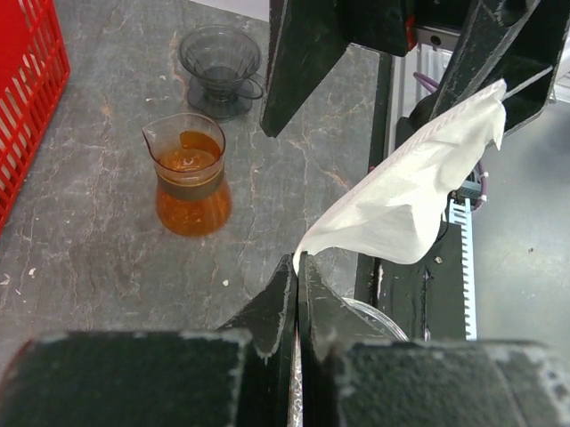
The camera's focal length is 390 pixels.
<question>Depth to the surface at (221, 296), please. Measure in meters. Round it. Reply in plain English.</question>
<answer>The distance between the lens and the surface at (221, 296) is 0.43 meters.</answer>
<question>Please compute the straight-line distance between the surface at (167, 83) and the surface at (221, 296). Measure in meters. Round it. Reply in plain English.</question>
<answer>The vector from the surface at (167, 83) to the surface at (221, 296) has a length of 0.33 meters.</answer>
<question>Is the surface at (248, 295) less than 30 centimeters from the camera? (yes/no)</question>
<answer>No</answer>
